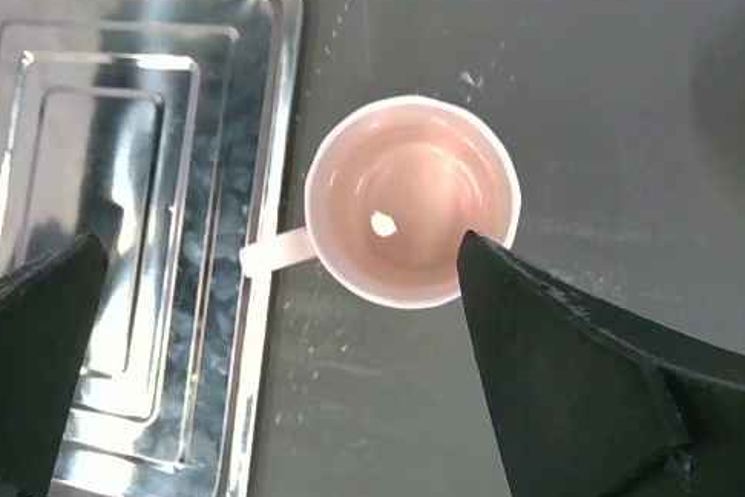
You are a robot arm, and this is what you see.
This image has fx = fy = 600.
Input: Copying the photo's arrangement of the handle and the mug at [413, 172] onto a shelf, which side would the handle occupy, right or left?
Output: Left.
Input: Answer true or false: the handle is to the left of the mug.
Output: True.
